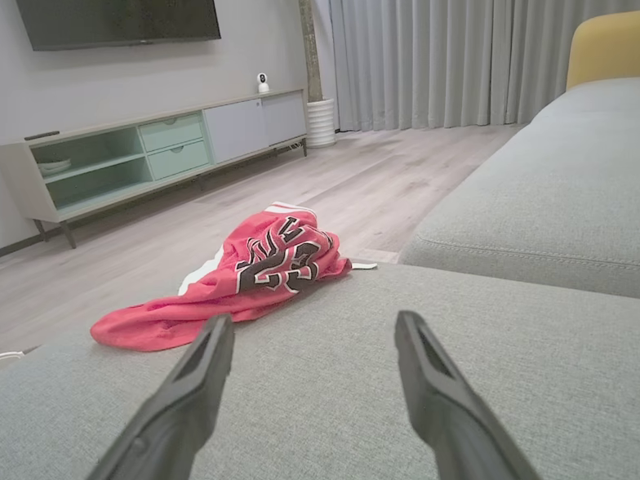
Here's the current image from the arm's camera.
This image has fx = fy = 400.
The estimated depth of the spot at pixel column 251, row 18 from the camera is 3.17 m.
As the crow flies, the spot at pixel column 251, row 18 to the spot at pixel column 438, row 166 is 1.83 m.
In terms of distance to the camera, between the spot at pixel column 399, row 194 and the spot at pixel column 438, row 166 the larger belongs to the spot at pixel column 438, row 166.
